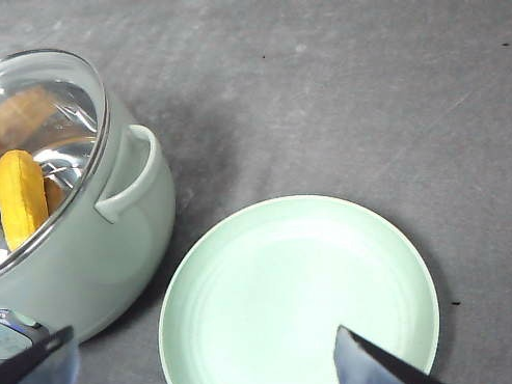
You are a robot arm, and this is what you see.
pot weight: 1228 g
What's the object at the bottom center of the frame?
It's a round, pale green plate.
From the tips of the fingers, how far forward along the approach axis is the plate at <297, 327>? Roughly is fine.
About 190 mm
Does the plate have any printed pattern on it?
No, it's a plain pale green with no printed pattern.
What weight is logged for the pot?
The pot's logged weight is 1228 g.
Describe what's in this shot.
A pale green pot with a yellow object inside sits at the left beside an empty pale green plate on a dark grey surface, with dark gripper tips at the bottom edge.
How far to the left or right of where the gripper is pointing is the plate at <297, 327>? Roughly is fine.
Right 69 mm
